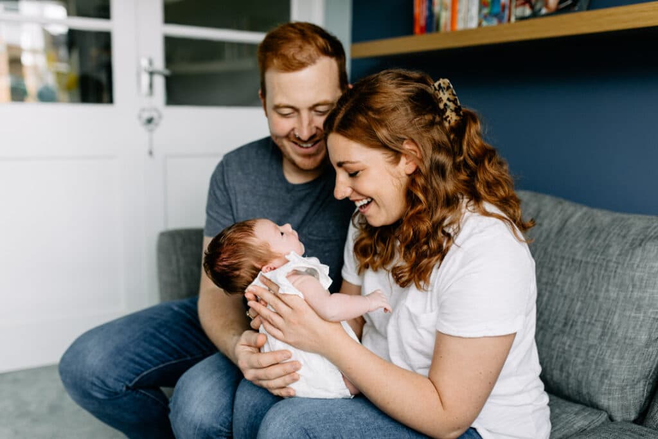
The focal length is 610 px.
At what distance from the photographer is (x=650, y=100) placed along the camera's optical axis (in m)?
1.73

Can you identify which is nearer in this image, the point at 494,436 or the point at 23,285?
the point at 494,436

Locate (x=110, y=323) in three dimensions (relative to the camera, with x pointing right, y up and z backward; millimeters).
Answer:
(-651, -310, -1821)

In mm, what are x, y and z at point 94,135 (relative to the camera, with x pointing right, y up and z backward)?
(-1048, 373, -2730)

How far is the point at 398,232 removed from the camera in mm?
1336

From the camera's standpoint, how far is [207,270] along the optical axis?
144cm

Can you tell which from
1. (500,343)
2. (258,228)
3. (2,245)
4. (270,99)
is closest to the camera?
(500,343)

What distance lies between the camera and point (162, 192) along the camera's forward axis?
2.92 metres

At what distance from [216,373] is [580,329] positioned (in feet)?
2.91

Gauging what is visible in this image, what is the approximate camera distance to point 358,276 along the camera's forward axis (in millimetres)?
1485

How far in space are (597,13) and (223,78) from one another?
1886 mm

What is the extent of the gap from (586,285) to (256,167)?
37.1 inches

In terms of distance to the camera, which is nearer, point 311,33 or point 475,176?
point 475,176

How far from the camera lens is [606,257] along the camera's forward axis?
1.45 metres

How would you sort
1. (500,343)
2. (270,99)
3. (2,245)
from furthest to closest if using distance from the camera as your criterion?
(2,245), (270,99), (500,343)

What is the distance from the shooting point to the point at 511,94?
2207 mm

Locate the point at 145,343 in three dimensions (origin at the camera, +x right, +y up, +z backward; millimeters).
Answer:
(-514, -348, -1716)

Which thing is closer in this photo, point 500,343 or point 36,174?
point 500,343

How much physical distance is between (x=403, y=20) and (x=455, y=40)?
0.70 metres

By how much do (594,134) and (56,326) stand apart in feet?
7.80

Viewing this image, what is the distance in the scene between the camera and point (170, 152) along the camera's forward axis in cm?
290

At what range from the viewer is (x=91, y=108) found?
271 cm

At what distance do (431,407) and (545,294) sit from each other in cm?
57
